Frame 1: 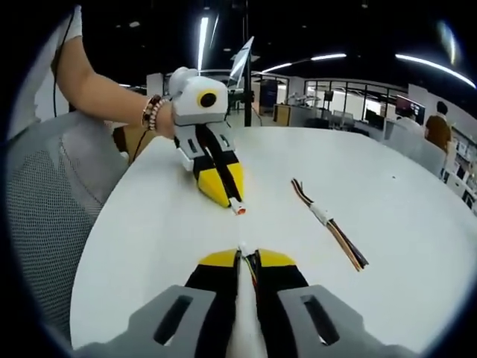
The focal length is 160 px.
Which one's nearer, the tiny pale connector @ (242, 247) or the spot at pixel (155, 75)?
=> the tiny pale connector @ (242, 247)
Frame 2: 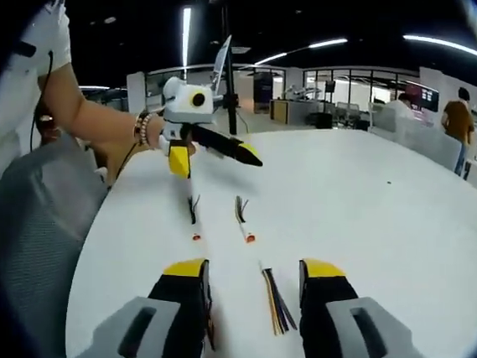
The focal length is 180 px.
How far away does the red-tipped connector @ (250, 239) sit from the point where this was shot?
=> 0.198 meters
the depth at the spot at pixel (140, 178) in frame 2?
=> 0.366 meters
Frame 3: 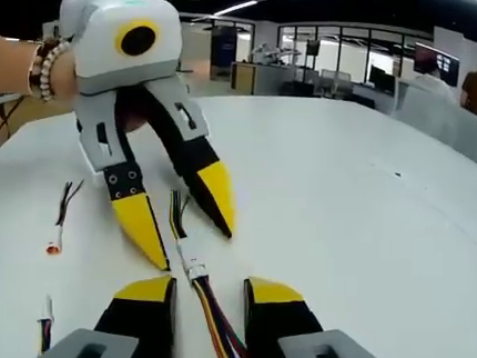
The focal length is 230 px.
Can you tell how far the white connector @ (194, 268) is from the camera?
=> 0.127 meters
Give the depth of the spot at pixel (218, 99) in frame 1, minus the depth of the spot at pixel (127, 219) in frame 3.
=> 0.068 meters
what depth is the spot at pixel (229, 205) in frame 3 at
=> 0.156 meters
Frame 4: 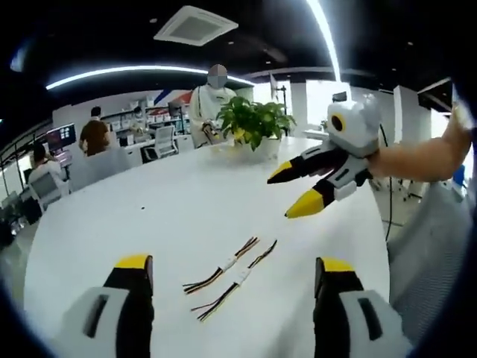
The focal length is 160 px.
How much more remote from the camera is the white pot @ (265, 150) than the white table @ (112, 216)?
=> 0.364 meters
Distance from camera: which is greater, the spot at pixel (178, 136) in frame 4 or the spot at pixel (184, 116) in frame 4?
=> the spot at pixel (184, 116) in frame 4
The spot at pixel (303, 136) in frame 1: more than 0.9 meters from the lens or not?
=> nope
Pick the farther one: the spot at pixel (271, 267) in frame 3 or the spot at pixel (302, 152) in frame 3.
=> the spot at pixel (302, 152) in frame 3
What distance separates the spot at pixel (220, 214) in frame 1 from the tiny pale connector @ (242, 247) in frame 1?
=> 0.050 meters
